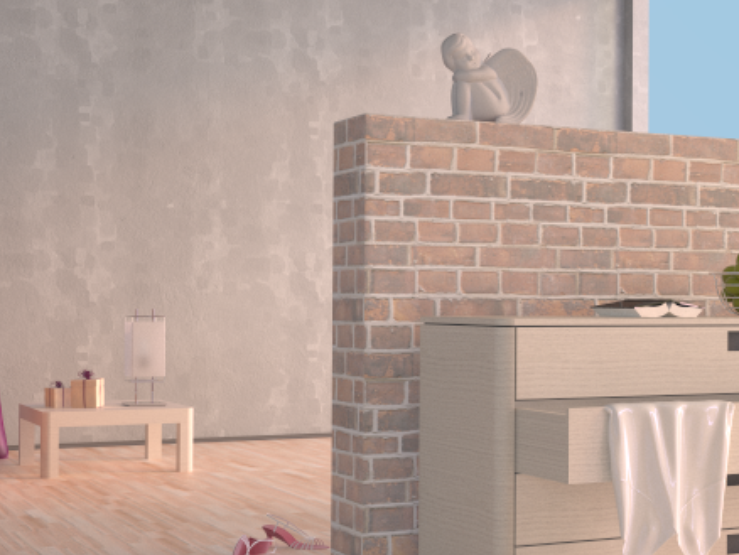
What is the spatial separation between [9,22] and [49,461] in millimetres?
2094

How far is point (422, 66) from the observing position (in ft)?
24.1

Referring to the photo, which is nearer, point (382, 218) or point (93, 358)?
point (382, 218)

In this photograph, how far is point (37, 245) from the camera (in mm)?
6679

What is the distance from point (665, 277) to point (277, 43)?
384 cm

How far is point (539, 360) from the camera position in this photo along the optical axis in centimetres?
295

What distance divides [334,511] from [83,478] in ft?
7.60

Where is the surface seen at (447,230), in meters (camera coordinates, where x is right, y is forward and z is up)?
(0.18, 3.38, 0.11)

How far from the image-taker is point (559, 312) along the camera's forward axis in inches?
137

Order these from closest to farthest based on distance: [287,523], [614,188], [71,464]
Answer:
[614,188] → [287,523] → [71,464]

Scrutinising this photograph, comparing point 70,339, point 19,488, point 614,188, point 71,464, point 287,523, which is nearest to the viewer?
point 614,188

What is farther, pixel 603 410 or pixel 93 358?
pixel 93 358

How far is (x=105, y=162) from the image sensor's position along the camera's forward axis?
6.79 metres

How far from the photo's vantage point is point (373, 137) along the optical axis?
3316 mm

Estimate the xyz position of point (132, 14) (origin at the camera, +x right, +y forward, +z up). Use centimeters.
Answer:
(-104, 684, 117)

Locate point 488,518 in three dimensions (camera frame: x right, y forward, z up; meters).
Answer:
(0.24, 2.96, -0.48)

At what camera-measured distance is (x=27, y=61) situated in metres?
6.68

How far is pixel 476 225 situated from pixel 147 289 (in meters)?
3.66

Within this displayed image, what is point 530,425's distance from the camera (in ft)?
9.43

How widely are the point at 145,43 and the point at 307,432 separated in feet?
6.32

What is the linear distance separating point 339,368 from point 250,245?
3.64 m

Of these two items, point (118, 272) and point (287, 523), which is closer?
point (287, 523)

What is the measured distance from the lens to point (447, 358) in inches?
124
